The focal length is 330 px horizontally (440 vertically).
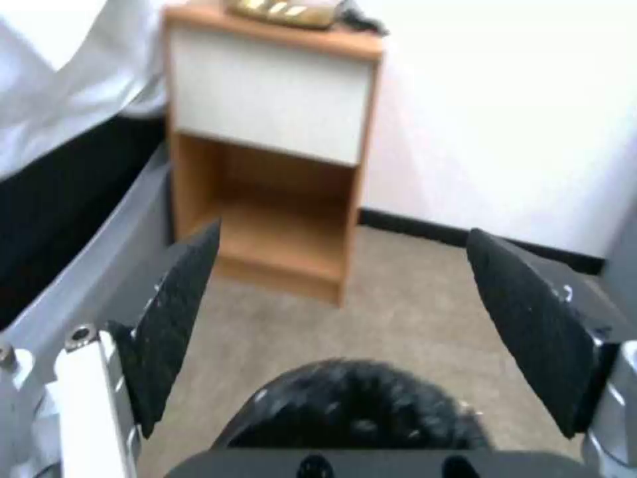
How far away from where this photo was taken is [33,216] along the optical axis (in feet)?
1.312

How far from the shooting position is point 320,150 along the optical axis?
0.624m

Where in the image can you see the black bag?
(352,411)

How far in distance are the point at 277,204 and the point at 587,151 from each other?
88.2 cm

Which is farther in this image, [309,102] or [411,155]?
[411,155]

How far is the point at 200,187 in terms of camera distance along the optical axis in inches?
31.06

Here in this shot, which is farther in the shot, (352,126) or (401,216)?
(401,216)

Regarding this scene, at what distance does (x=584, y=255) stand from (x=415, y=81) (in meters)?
0.699

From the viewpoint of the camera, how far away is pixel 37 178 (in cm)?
40.2

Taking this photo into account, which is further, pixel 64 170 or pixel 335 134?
pixel 335 134

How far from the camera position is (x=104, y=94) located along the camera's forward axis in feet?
1.427

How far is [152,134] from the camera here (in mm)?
668

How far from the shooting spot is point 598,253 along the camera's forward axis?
101.5 cm

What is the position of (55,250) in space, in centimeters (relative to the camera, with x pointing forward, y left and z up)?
(43.9, 36.1, -1.3)

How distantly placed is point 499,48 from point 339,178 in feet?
1.597

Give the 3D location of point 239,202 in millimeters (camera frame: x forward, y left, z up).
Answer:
(900, 218, 74)

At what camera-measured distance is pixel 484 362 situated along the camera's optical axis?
726 mm

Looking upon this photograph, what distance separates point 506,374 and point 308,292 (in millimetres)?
463
